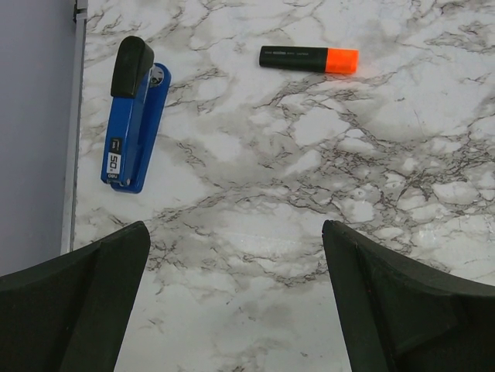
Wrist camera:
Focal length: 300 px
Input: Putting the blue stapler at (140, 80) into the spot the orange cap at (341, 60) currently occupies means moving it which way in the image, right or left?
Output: right
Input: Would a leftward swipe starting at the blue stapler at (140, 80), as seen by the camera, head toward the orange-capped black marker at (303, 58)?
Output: no
